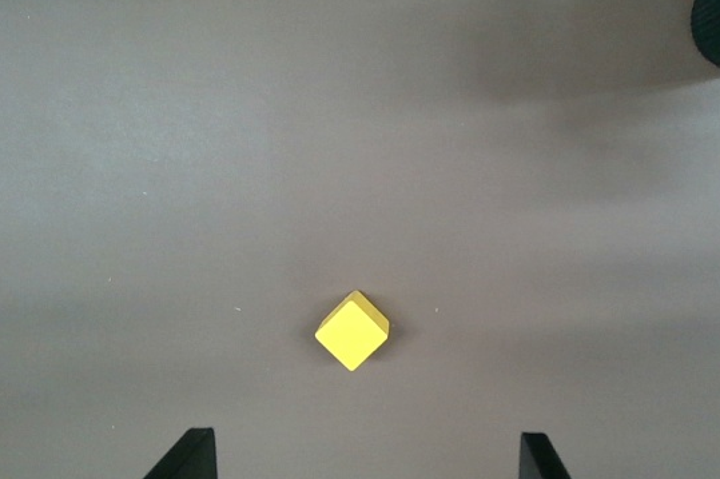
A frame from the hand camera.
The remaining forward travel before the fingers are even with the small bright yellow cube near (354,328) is 297mm.
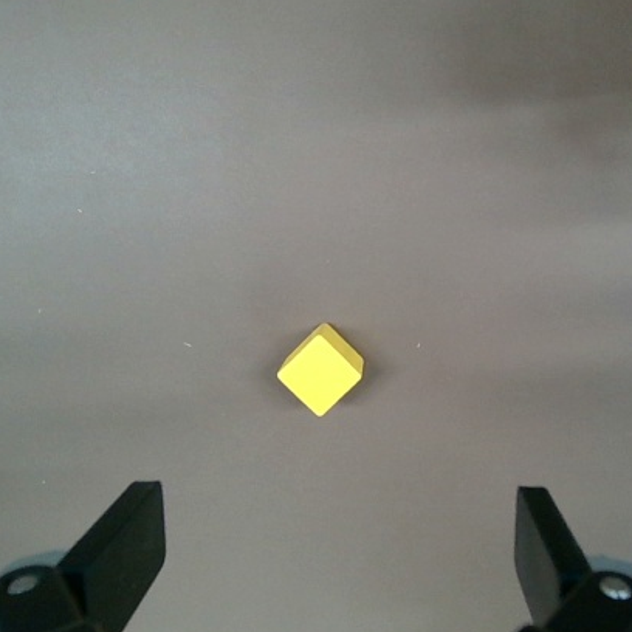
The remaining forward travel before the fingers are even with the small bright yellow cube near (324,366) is 297mm.
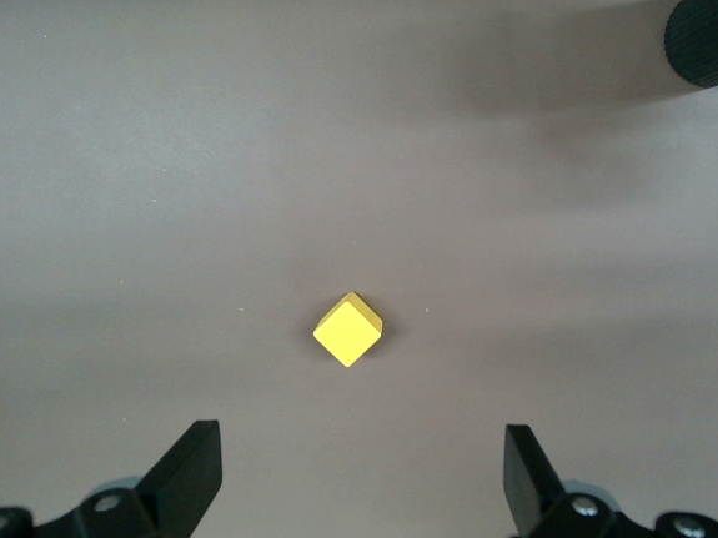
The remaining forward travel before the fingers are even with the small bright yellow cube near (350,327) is 297mm.
